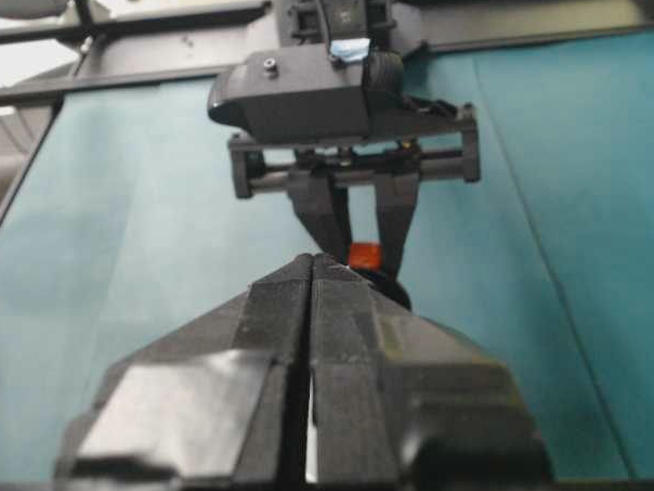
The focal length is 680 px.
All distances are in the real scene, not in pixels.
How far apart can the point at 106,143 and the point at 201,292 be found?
0.282 metres

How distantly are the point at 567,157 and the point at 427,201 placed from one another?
0.476 ft

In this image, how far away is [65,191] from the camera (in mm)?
663

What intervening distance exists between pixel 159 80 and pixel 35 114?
15.0 cm

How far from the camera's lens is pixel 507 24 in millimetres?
861

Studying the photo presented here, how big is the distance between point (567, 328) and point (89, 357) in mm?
339

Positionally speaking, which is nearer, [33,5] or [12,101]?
[12,101]

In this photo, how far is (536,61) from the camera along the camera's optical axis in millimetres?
779

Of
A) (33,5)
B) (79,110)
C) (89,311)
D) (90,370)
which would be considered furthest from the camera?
(33,5)

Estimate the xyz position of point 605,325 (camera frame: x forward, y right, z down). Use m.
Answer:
(0.458, 0.192, 0.055)

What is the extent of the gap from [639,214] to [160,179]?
0.434 m

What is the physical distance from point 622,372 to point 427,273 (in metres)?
0.158

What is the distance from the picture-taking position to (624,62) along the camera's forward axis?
75.8 centimetres

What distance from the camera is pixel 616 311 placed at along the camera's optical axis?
46.8 cm

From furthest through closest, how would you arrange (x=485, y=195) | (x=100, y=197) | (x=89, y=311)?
1. (x=100, y=197)
2. (x=485, y=195)
3. (x=89, y=311)

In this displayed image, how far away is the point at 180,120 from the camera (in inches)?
29.63

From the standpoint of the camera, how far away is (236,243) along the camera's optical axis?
57.3cm

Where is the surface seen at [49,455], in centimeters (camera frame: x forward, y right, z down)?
(42.4, -17.6, 13.3)

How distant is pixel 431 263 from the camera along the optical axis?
52.7cm

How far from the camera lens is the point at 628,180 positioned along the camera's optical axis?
1.923ft

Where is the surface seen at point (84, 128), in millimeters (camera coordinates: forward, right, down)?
(761, -268, -130)

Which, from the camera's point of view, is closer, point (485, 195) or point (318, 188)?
point (318, 188)

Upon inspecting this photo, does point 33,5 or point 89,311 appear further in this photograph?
point 33,5
